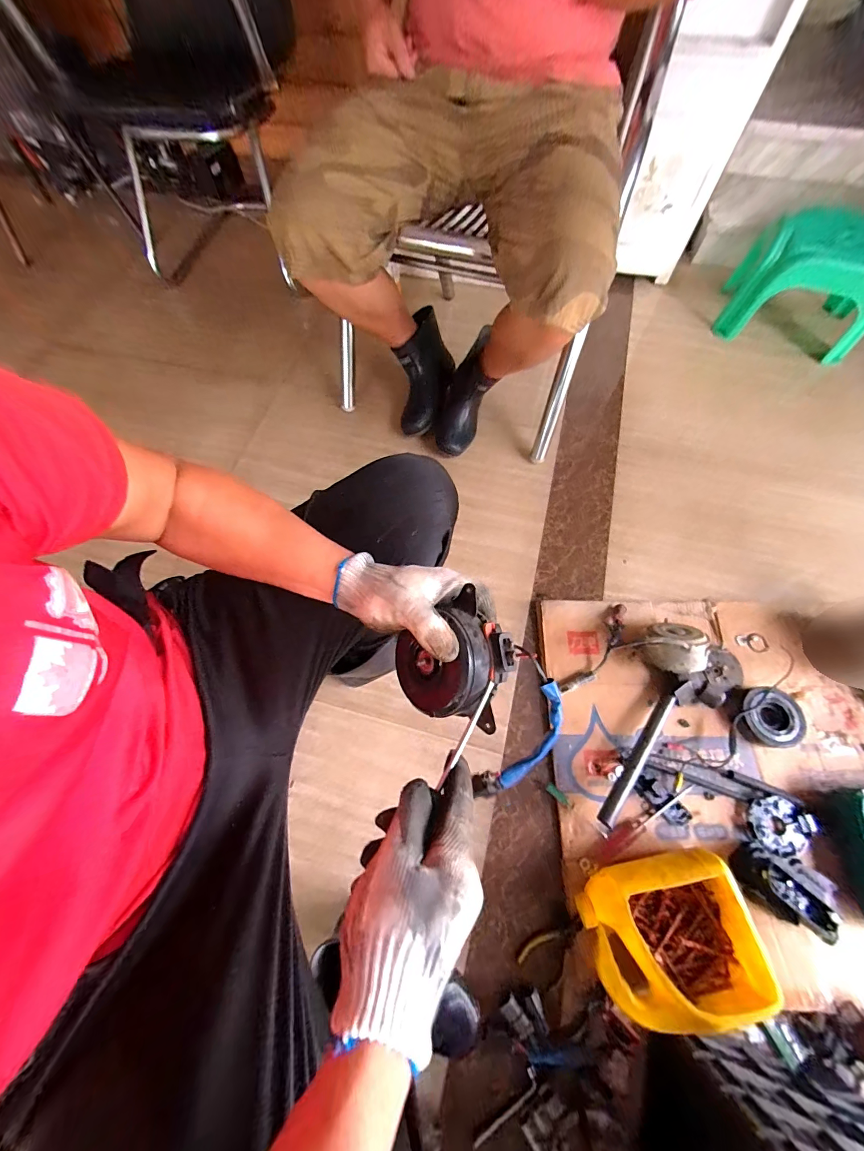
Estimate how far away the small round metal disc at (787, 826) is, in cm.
64.5
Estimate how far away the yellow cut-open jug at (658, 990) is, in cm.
55.9
